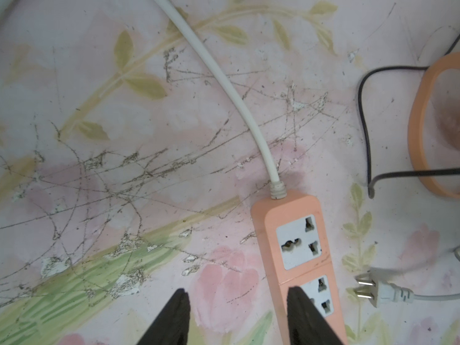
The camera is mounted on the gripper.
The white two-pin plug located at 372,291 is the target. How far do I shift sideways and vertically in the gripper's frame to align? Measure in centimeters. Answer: right: 13.7, then down: 10.1
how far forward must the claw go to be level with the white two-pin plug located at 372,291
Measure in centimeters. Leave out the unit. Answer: 7.9
